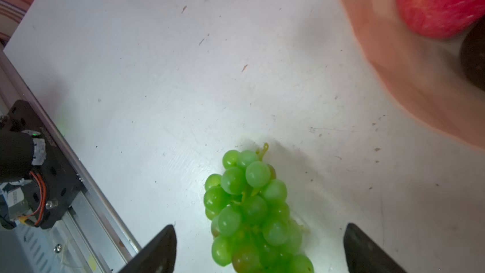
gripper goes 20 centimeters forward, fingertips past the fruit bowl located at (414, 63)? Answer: Yes
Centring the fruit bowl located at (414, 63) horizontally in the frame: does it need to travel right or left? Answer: Left
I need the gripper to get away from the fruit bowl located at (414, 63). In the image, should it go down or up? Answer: Down
